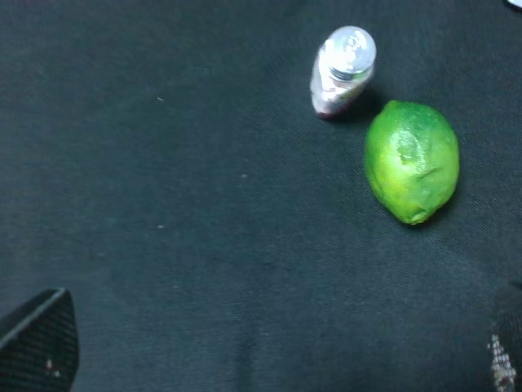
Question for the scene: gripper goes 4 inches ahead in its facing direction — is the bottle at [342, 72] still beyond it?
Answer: Yes.
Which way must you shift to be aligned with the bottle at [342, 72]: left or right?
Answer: Pretty sure it's right.
